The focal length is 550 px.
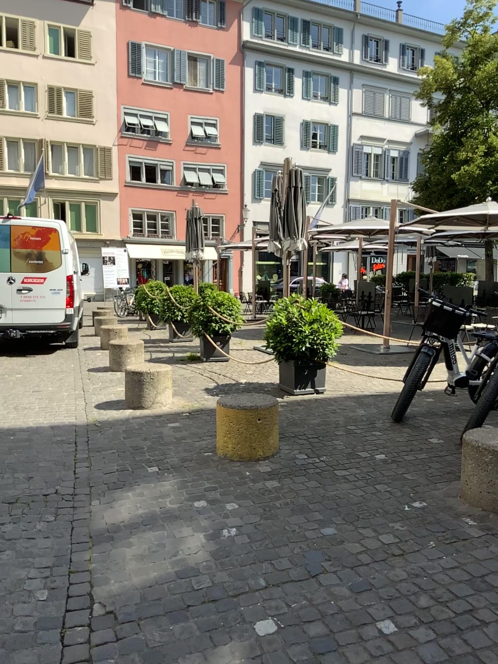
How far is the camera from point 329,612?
2.32 m

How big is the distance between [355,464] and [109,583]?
6.83ft

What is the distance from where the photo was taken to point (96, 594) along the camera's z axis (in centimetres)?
246

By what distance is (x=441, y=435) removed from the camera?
4727 millimetres

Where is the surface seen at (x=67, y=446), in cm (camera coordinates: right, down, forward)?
(-147, 94, 446)

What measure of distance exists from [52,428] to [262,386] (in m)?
1.91

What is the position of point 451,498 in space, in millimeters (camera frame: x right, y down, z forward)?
(1267, 1057, 3484)

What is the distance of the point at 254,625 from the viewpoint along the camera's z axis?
225 cm

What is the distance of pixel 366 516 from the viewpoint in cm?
322

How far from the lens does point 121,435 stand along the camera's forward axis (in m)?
4.75

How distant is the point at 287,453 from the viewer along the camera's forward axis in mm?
4285

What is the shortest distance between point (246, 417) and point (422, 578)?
74.7 inches

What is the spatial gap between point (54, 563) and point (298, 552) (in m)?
1.21

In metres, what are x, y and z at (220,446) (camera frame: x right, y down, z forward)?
(-0.23, 0.90, 4.27)

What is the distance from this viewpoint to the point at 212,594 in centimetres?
247

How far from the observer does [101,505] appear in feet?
11.0
